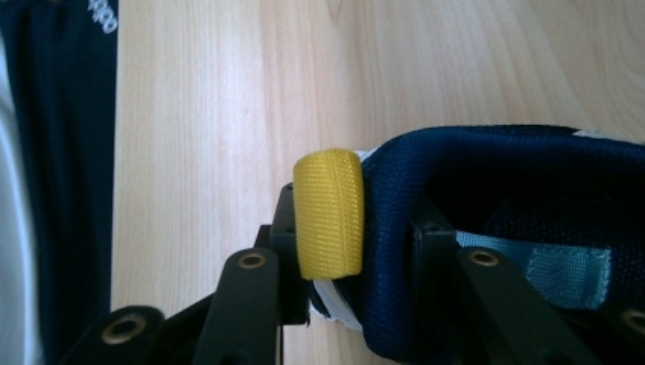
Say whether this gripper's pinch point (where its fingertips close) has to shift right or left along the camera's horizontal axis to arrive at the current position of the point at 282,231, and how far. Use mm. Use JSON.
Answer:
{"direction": "left", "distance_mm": 18}

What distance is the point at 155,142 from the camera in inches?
6.97

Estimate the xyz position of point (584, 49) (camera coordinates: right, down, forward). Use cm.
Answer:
(14.1, -7.1, 17.6)

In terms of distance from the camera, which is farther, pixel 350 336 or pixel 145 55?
pixel 145 55

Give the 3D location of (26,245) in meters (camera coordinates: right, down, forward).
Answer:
(-0.178, 0.038, 0.198)

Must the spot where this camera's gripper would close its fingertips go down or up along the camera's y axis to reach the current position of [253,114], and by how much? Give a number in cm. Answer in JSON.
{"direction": "up", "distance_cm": 4.3}

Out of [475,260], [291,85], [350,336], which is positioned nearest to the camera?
[475,260]

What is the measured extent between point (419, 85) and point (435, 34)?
33 mm

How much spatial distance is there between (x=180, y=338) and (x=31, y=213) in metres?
0.207

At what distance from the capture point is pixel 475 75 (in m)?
0.176

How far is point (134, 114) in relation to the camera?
18.0 cm

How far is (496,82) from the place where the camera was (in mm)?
175

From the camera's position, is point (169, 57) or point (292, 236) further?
point (169, 57)

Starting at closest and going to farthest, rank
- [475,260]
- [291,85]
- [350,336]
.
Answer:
[475,260] → [350,336] → [291,85]

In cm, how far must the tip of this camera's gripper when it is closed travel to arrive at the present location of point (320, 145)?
6.6

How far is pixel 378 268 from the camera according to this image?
0.075 meters

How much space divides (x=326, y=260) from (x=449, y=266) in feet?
0.089

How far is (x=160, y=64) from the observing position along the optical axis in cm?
18.6

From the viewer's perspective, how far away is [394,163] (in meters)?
0.082

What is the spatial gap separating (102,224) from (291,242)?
0.185 m

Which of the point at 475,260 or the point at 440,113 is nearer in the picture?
the point at 475,260

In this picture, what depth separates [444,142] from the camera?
0.086m

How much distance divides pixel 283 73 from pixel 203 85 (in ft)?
0.148

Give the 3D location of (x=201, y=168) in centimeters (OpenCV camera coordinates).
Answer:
(-6.3, -0.7, 17.3)

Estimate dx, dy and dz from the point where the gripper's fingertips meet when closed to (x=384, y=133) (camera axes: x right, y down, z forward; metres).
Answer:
(0.024, -0.032, 0.060)

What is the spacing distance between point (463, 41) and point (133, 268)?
211 mm

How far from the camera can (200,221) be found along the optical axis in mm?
168
